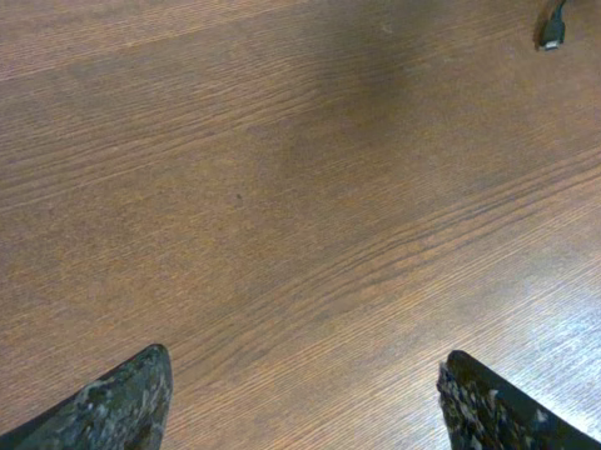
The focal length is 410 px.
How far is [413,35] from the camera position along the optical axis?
40.4 cm

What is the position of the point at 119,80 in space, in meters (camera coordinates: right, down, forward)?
(-0.148, -0.119, 0.337)

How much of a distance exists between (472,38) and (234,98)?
0.855 ft

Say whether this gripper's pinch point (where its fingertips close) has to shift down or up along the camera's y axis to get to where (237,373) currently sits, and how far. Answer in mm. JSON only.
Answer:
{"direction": "down", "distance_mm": 72}

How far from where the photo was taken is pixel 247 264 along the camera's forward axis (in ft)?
1.025

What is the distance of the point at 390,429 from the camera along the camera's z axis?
0.970ft

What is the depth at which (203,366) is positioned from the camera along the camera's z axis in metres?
0.287

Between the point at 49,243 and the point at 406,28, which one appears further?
the point at 406,28

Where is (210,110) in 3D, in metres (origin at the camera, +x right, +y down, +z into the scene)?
(-0.075, -0.096, 0.343)

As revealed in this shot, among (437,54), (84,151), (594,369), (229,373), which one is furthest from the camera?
(437,54)

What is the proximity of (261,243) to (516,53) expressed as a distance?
1.125 ft

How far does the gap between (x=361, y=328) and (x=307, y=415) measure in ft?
0.244

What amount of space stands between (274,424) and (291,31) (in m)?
0.335

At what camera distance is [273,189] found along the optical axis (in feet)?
1.093

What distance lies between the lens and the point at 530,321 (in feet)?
1.112

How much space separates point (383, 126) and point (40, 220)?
0.285 meters

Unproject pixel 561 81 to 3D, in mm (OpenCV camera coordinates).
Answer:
(280, -154, 422)

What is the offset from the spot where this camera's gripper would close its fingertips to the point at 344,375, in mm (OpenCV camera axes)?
(31, 79, 206)

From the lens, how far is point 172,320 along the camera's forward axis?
0.292 m

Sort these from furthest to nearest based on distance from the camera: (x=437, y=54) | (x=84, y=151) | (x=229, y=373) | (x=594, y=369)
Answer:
(x=437, y=54) > (x=594, y=369) > (x=84, y=151) > (x=229, y=373)

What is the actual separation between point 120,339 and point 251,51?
0.857 ft

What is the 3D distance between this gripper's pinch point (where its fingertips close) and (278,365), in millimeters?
213

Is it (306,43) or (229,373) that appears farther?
(306,43)

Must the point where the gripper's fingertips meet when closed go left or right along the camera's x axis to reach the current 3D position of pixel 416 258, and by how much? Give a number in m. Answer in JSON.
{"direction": "right", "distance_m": 0.094}

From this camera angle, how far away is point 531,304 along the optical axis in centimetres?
34.4

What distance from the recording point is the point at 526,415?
0.205 ft
